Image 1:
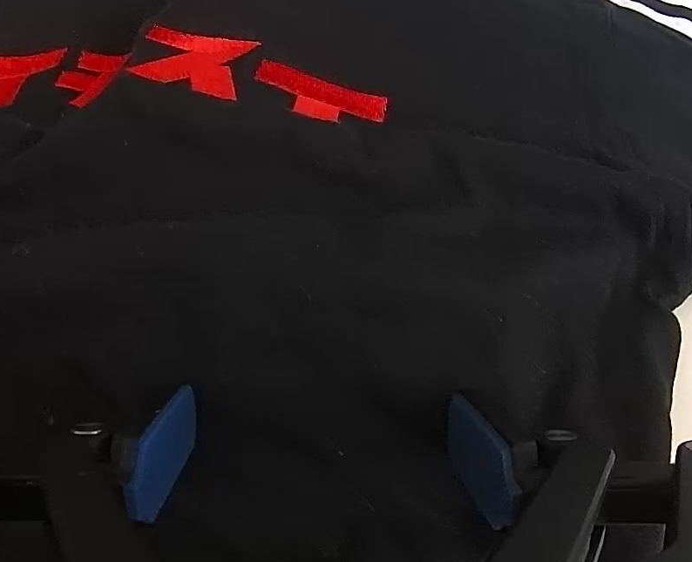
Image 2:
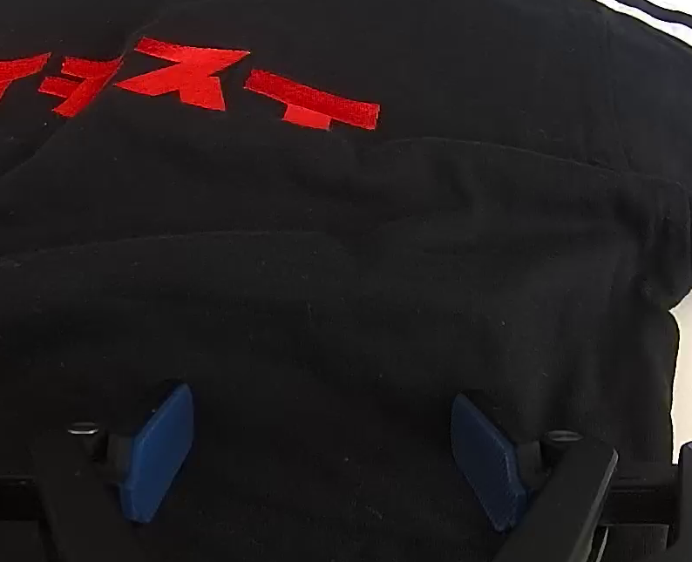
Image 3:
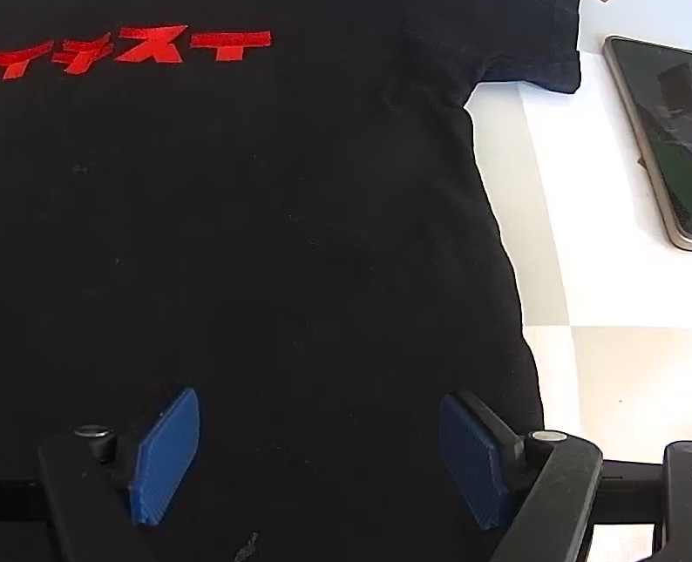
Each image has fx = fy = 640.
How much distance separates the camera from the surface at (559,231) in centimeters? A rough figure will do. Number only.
29
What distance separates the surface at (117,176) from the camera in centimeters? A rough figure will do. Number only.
30
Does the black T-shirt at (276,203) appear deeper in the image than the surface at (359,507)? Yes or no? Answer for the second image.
Yes.
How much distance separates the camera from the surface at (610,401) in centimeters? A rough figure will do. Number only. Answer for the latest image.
25
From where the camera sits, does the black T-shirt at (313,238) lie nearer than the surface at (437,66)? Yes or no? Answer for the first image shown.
Yes.
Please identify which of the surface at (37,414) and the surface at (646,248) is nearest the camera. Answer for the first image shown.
surface at (37,414)
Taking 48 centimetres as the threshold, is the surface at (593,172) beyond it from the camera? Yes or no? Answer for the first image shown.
No.
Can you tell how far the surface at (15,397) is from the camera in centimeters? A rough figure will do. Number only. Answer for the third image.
24
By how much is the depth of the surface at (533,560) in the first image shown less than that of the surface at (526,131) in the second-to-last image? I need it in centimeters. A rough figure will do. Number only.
15
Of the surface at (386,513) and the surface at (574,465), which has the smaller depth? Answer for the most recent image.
surface at (574,465)
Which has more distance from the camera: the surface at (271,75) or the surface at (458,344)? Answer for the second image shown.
surface at (271,75)
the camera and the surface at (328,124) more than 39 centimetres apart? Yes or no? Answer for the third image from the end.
No.
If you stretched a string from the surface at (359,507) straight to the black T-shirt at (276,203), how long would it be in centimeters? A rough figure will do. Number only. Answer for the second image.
9
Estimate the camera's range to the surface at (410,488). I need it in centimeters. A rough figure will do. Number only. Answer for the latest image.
23
